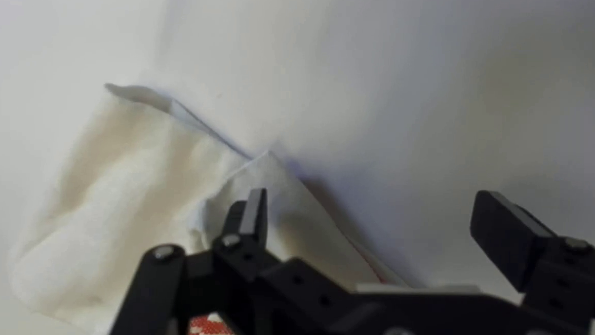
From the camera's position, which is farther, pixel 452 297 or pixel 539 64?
pixel 539 64

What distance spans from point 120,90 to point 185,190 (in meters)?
0.06

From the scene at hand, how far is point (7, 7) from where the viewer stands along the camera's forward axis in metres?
0.19

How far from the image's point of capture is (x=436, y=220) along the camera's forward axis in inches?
7.84

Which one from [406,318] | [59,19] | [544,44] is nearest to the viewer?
[406,318]

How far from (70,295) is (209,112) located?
0.473 ft

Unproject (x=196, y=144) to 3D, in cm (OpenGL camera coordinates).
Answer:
(-5.2, 1.2, -19.4)

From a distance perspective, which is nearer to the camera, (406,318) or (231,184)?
(406,318)

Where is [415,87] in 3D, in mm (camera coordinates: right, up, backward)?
(57, 39, -182)

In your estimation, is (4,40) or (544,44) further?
(4,40)

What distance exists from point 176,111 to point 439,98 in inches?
5.22

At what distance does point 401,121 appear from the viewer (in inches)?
7.36

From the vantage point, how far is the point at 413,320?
0.273 ft

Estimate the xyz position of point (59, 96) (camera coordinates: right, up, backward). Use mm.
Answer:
(-129, 38, -204)

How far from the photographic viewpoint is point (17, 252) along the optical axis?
22.8cm

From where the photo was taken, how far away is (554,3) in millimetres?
166

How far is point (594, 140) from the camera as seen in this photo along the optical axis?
0.18 m

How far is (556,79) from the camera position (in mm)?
174

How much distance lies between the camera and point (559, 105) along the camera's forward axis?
178mm

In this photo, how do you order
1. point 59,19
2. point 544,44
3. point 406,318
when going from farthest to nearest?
point 59,19 → point 544,44 → point 406,318

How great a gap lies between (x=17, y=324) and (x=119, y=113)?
0.18 metres

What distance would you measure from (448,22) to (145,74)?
0.496 feet

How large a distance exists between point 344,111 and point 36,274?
0.679ft
